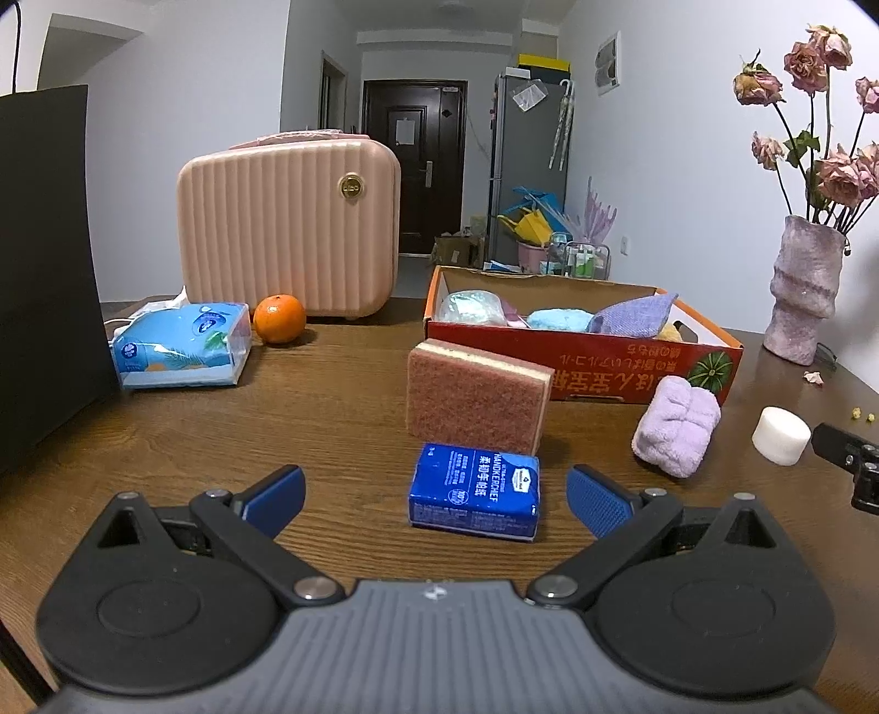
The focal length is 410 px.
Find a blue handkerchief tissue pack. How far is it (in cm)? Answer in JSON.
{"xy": [474, 493], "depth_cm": 22.2}
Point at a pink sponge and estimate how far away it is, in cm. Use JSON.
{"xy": [477, 397], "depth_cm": 27.4}
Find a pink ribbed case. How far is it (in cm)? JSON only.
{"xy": [289, 231], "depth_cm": 46.5}
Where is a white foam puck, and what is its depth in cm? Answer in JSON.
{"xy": [780, 435], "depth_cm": 27.0}
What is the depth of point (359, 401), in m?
0.356
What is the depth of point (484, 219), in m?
4.431
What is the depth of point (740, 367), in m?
0.464
